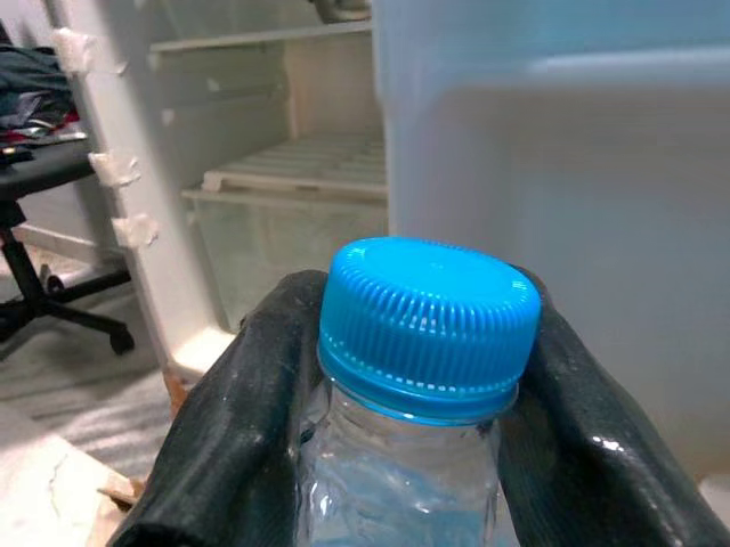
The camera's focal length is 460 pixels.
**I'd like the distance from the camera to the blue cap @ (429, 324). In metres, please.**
0.059 m.

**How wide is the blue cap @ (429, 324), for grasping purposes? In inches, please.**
1.2 in.

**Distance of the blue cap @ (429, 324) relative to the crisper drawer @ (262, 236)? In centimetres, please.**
54.3 cm.

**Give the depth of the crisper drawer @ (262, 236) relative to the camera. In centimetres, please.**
58.3 cm.

